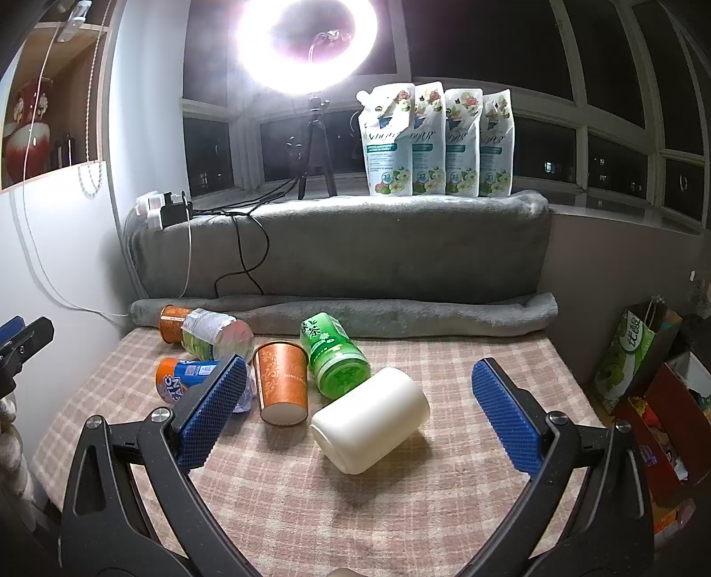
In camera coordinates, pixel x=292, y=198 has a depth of 20 inches.
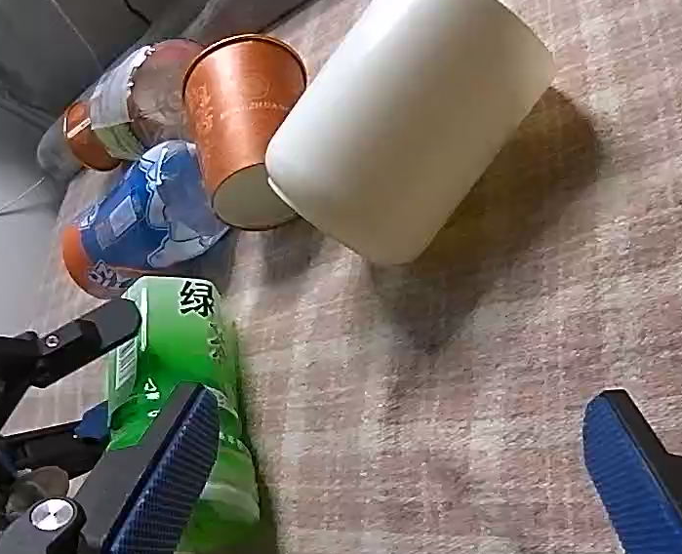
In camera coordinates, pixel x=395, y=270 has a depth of 9 inches.
